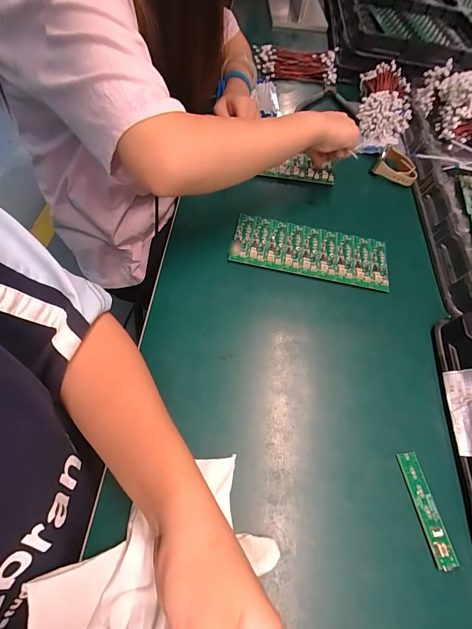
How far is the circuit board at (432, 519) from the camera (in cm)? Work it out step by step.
Opposite edges: (406, 452), (450, 571)
Actual size ≈ 10.7 cm
Apparent size = sqrt((450 - 406)^2 + (571 - 452)^2) = 127 px
Focal length ≈ 320 px
Distance from the camera = focal length * actual size / apparent size = 320 * 10.7 / 127 = 27.0 cm
